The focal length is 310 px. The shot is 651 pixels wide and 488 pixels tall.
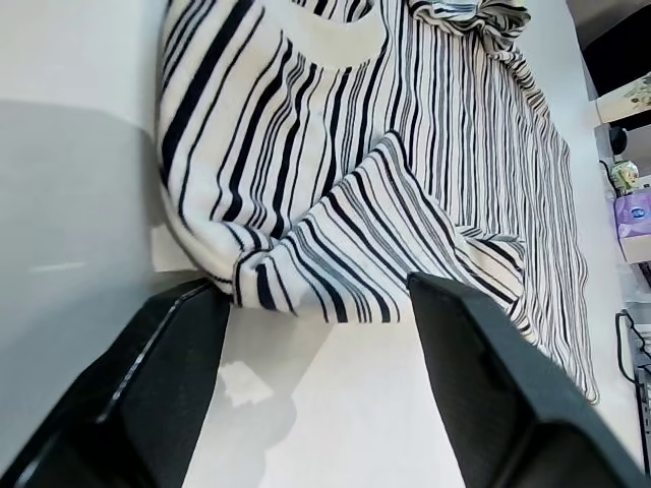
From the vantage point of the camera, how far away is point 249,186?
0.331 feet

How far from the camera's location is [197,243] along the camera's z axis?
0.275 ft

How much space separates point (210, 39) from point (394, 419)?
6.35 inches

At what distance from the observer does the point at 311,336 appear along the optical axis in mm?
118

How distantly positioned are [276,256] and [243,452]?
0.063 m

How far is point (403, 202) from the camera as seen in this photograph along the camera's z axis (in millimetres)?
148

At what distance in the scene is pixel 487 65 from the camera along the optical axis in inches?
11.15

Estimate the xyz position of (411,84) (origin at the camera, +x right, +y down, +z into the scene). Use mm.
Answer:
(53, -108, 188)

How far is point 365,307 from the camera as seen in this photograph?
11.7cm

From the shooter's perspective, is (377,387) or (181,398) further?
(377,387)

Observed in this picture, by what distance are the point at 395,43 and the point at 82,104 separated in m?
0.172

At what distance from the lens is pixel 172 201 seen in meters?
0.084

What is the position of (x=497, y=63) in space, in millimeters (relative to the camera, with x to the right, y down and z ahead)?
(170, -194, 301)

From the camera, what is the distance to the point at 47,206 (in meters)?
0.074

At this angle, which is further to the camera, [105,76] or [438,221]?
[438,221]

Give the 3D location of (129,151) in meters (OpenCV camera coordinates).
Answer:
(-0.053, -0.030, 0.084)

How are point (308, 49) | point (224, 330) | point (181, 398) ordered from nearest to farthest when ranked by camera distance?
point (181, 398), point (224, 330), point (308, 49)

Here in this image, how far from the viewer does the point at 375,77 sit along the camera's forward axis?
0.162 m

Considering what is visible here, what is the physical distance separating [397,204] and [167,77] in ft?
0.328

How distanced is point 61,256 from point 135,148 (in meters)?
0.034

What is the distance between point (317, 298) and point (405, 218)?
0.220ft

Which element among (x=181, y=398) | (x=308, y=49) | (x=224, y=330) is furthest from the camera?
(x=308, y=49)

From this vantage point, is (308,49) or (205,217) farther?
(308,49)
